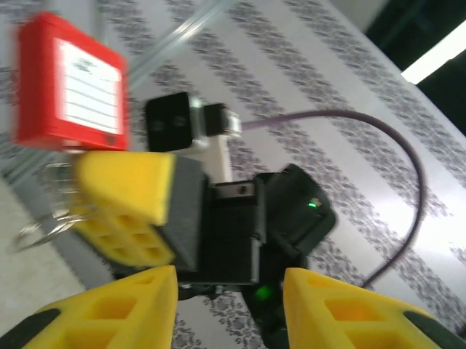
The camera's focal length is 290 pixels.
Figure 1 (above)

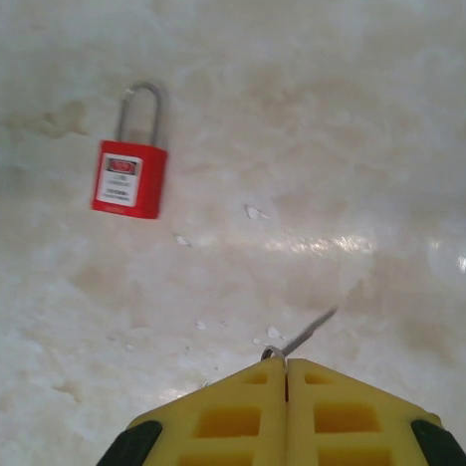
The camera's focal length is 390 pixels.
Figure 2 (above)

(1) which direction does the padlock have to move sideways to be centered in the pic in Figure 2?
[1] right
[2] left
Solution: 1
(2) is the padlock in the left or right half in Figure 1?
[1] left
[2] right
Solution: 1
